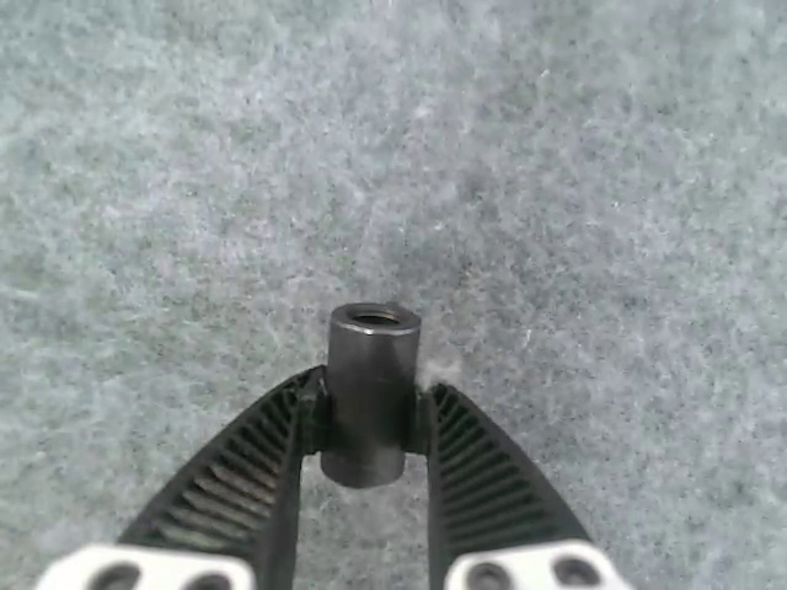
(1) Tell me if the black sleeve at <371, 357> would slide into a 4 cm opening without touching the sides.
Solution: yes
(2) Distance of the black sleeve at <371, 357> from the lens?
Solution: about 11.5 cm
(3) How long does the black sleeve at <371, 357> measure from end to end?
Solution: about 4.1 cm
